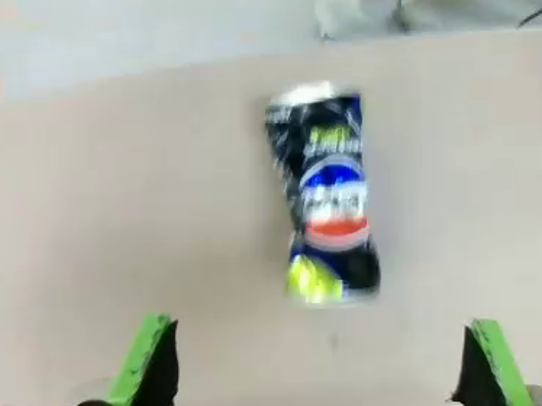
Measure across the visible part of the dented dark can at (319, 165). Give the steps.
True size ≈ 10.8 cm
Endpoints: (309, 85), (338, 300)
Size in the image = √((338 - 309)² + (300 - 85)²) = 217 px
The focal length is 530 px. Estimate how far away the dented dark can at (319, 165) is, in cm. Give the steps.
Distance from the camera = focal length · true size / size in the image = 530 · 10.8 / 217 = 26.4 cm
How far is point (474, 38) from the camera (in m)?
0.305
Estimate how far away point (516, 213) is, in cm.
30.7
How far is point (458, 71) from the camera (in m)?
0.305
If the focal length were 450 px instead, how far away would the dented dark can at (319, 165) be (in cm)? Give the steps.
Distance from the camera = focal length · true size / size in the image = 450 · 10.8 / 217 = 22.4 cm
